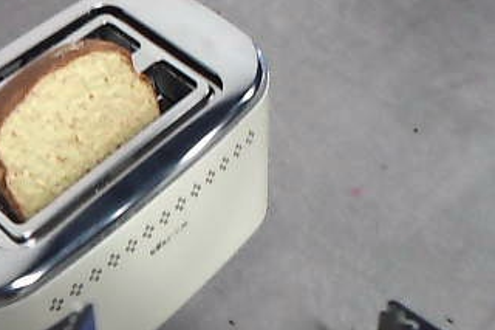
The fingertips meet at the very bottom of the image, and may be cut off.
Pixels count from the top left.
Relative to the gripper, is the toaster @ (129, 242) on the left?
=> Yes
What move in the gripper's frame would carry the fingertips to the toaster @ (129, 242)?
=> Left 2.5 in, down 4.0 in, forward 10.0 in
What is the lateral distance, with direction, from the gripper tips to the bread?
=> Left 3.5 in
